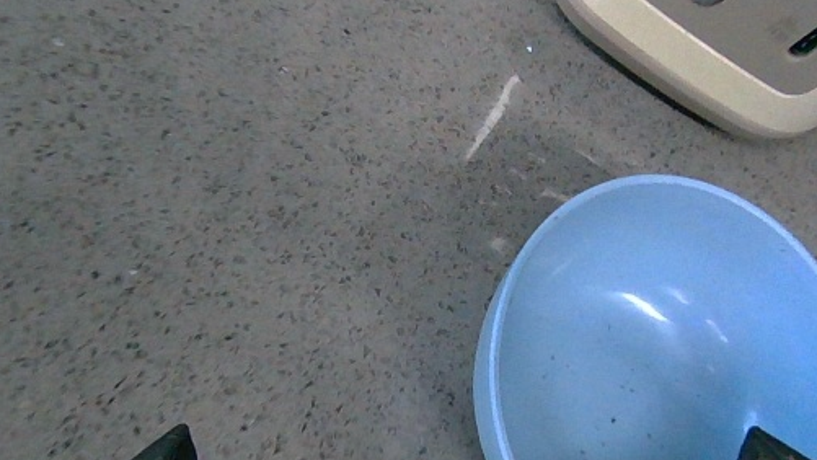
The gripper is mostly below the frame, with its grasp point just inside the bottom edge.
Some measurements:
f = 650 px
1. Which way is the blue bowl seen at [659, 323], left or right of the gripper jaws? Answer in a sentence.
With respect to the fingers, the blue bowl seen at [659, 323] is located on the right.
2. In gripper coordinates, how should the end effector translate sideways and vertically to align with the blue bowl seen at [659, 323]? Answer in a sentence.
The sideways and vertical offset from the gripper's axis to the blue bowl seen at [659, 323] is 3.5 inches right and 2.2 inches down.
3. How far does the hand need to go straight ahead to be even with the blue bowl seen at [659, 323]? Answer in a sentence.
Along where the gripper points, the separation between its tips and the blue bowl seen at [659, 323] is 5.1 inches.
